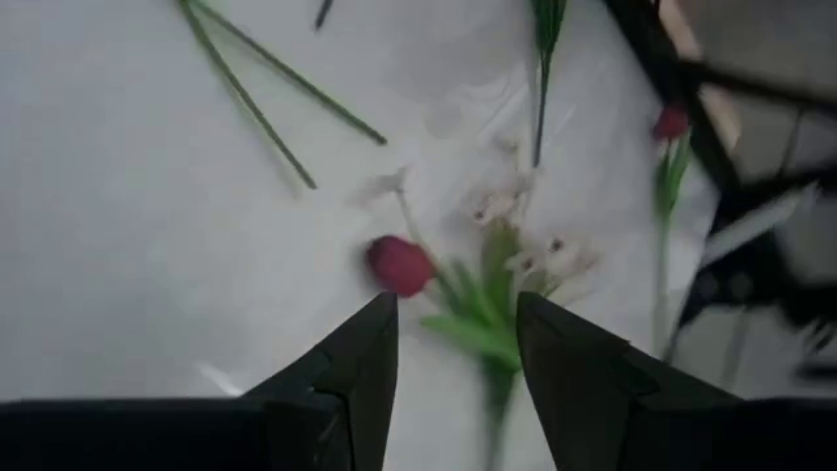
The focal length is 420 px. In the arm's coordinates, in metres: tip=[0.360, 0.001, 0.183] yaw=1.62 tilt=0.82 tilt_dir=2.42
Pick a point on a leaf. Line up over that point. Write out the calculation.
Leaf: at (489, 342)
Going straight down, the gripper lands at: (256, 321)
Offset right in the image: about 0.156 m
Offset up in the image: about -0.016 m
Image right, in the arm's axes = (cos(yaw), sin(yaw)) = (cos(1.62), sin(1.62)) = (-0.049, 0.999)
Image up, in the arm's axes = (-sin(yaw), cos(yaw)) = (-0.999, -0.049)
Move = offset right * image right + offset up * image up = 0.156 * (-0.049, 0.999) + (-0.016) * (-0.999, -0.049) = (0.008, 0.157) m
Target = tip + move = (0.360, 0.001) + (0.008, 0.157) = (0.368, 0.158) m
Length of the move = sqrt(0.008^2 + 0.157^2) = 0.157 m
Already lined up (within 0.02 m)? 0.157 >= 0.02, so no
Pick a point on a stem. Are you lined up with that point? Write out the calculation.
Stem: at (192, 20)
Going straight down, the gripper lands at: (256, 321)
Offset right in the image: about -0.053 m
Offset up in the image: about 0.183 m
Image right, in the arm's axes = (cos(yaw), sin(yaw)) = (cos(1.62), sin(1.62)) = (-0.049, 0.999)
Image up, in the arm's axes = (-sin(yaw), cos(yaw)) = (-0.999, -0.049)
Move = offset right * image right + offset up * image up = -0.053 * (-0.049, 0.999) + 0.183 * (-0.999, -0.049) = (-0.180, -0.062) m
Target = tip + move = (0.360, 0.001) + (-0.180, -0.062) = (0.180, -0.061) m
Length of the move = sqrt((-0.180)^2 + (-0.062)^2) = 0.190 m
Lined up (within 0.02 m)? 0.190 >= 0.02, so no
